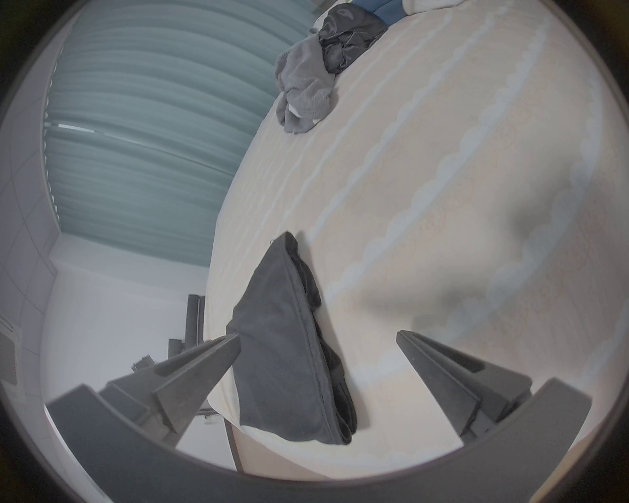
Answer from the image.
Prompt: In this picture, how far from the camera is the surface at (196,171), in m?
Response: 1.289

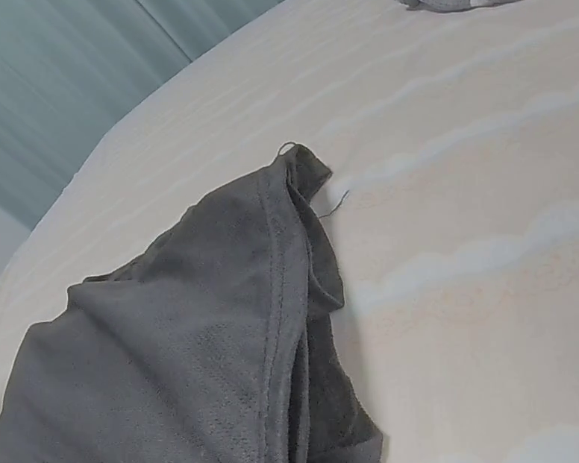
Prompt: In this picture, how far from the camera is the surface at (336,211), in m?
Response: 0.198

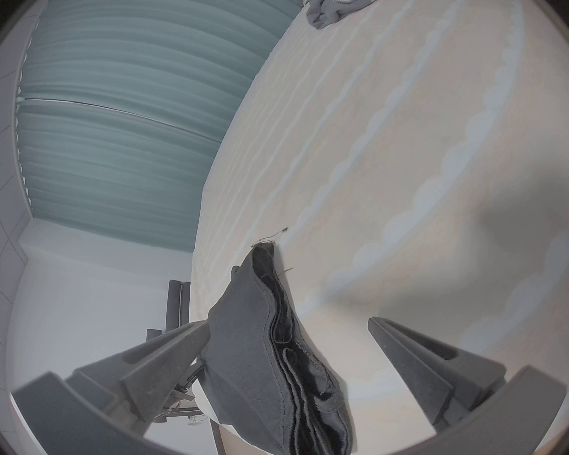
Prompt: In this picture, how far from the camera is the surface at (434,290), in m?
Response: 0.068

